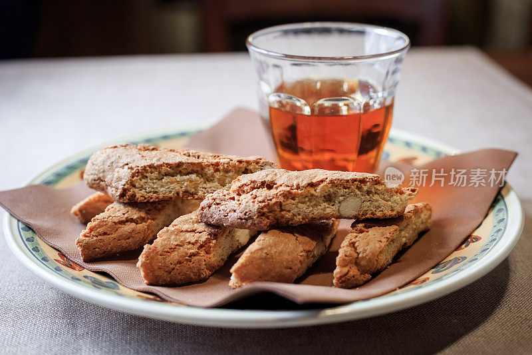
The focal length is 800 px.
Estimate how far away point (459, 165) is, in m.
0.389
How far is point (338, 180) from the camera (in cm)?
32.0
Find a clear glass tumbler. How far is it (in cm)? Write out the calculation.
Location: (328, 91)
Endpoints: (314, 23), (344, 170)
Size in the image = sqrt((344 - 314)^2 + (170 - 23)^2) = 150 px
Real size ≈ 7.3 cm
Distance = focal length * real size / size in the image = 800 * 7.3 / 150 = 38.9 cm
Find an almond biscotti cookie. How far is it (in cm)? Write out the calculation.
Location: (302, 199)
Endpoints: (201, 205), (416, 191)
Size in the image = sqrt((416 - 201)^2 + (205 - 191)^2) = 215 px
Real size ≈ 8.7 cm
Distance = focal length * real size / size in the image = 800 * 8.7 / 215 = 32.4 cm
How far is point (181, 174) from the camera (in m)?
0.345
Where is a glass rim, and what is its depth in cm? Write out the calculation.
Location: (326, 25)
Endpoints: (245, 41), (409, 41)
Size in the image = 409 - 245 = 164 px
Real size ≈ 8.4 cm
Distance = focal length * real size / size in the image = 800 * 8.4 / 164 = 41.0 cm
